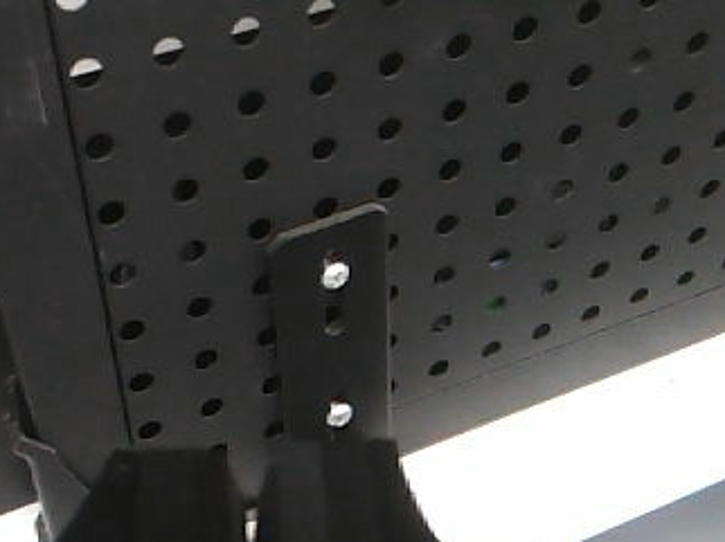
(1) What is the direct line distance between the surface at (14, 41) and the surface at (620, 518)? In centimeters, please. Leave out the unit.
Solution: 22.2
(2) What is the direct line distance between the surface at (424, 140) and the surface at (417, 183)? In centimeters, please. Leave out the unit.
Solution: 1.1
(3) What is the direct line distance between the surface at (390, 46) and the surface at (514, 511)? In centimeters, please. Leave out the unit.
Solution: 14.2
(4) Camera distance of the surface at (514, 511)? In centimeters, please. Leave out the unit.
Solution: 30.8
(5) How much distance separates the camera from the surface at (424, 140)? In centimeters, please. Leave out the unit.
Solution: 24.5
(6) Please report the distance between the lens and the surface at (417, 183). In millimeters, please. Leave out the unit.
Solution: 251
